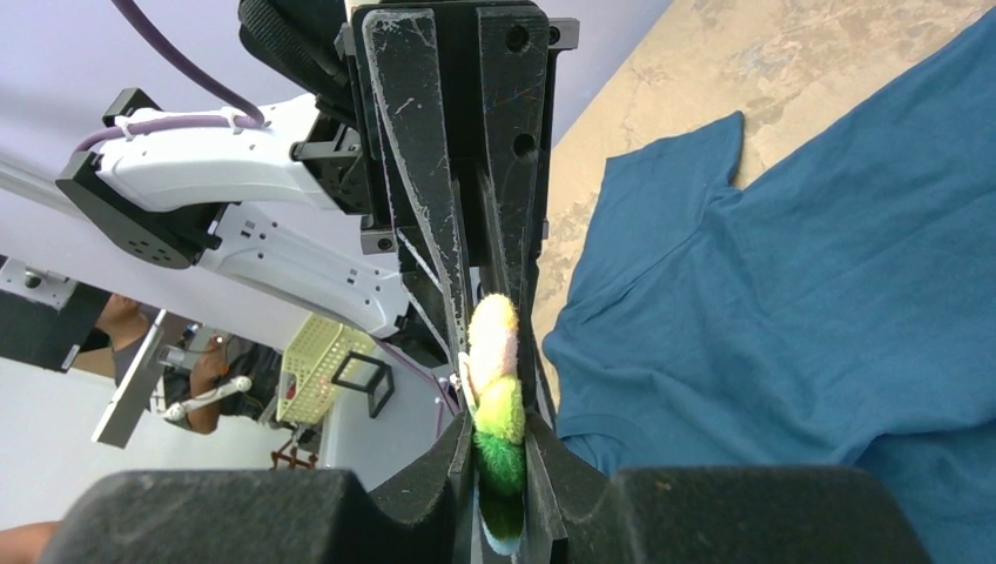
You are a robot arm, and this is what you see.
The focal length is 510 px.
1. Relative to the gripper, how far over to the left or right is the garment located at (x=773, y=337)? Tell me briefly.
Maybe 188 mm to the right.
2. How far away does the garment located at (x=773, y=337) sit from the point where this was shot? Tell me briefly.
About 349 mm.
